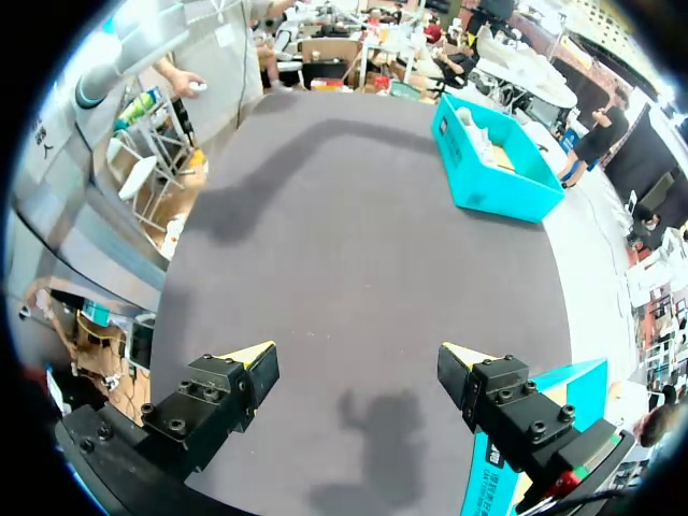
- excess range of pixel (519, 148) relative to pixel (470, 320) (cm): 16
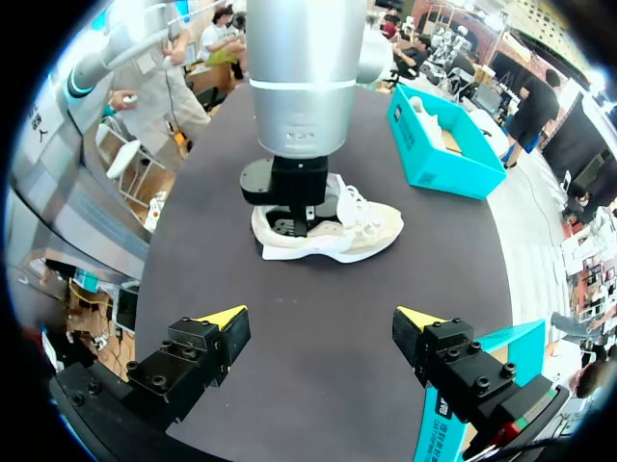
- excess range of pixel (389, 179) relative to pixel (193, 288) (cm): 15
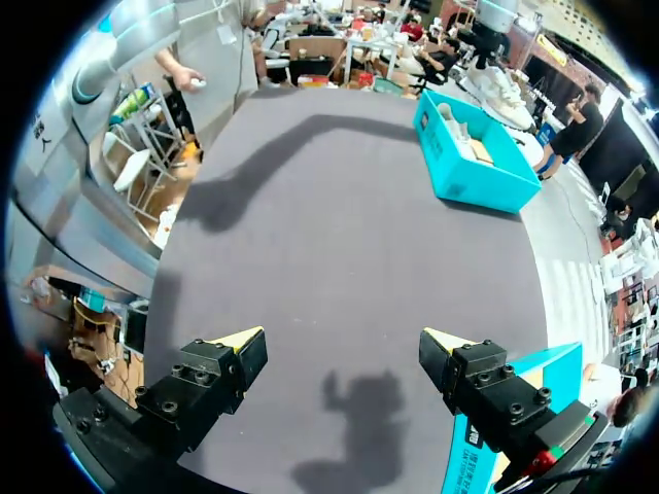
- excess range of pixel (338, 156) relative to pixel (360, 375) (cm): 20
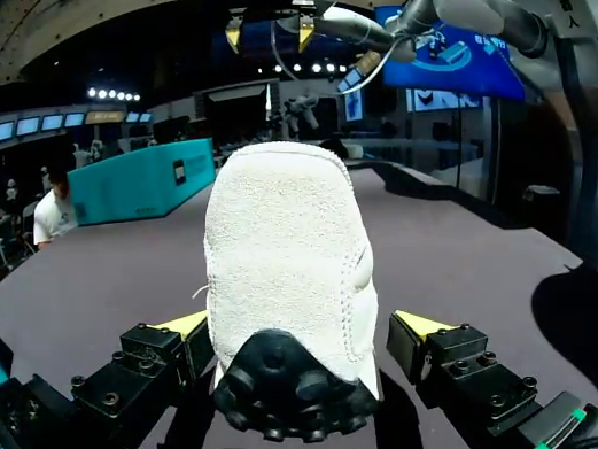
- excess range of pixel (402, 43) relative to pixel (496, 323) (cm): 43
